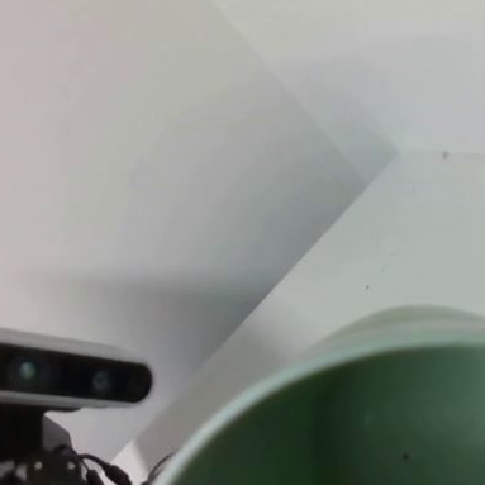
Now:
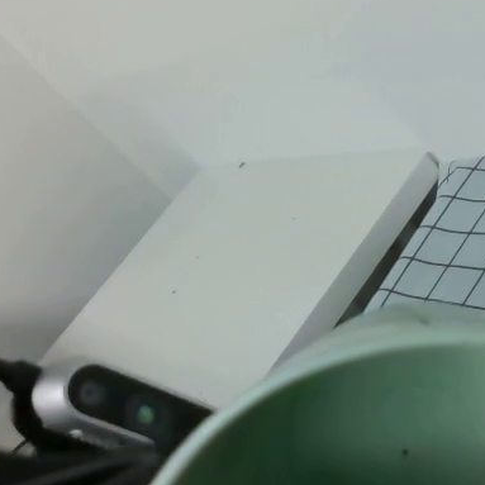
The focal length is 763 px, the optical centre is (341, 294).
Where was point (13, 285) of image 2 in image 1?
[209, 256]
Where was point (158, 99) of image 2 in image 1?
[370, 84]
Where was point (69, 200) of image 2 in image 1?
[267, 176]
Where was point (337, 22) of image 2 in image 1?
out of view
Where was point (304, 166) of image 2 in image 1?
out of view
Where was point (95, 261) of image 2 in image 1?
[286, 238]
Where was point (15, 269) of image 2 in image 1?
[213, 241]
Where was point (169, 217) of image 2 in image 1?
[363, 202]
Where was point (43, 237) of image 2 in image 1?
[241, 211]
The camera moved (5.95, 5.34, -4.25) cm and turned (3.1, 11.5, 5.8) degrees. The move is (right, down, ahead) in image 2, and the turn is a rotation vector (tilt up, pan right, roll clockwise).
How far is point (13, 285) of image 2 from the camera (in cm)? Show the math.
Same point in image 1: (209, 256)
Lens distortion: small
Without the rotation = (209, 256) rotated by (-3.1, -11.5, -5.8) degrees = (42, 319)
Shift in y = 319 - 285 = 34 px
Pixels from centre = 319 - 294 = 25 px
Depth = (focal length * move down - pixels from centre * move ahead) / shift = (763 * 5.34 - 25 * (-4.25)) / 34 = (4074.42 - (-106.25)) / 34 = 4180.67 / 34 = 123.0 cm
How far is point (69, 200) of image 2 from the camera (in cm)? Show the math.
Same point in image 1: (267, 176)
Lens distortion: small
Without the rotation = (267, 176) rotated by (-3.1, -11.5, -5.8) degrees = (98, 230)
Shift in y = 230 - 200 = 30 px
Pixels from centre = 230 - 294 = -64 px
Depth = (focal length * move down - pixels from centre * move ahead) / shift = (763 * 5.34 - (-64) * (-4.25)) / 30 = (4074.42 - 272) / 30 = 3802.42 / 30 = 126.7 cm
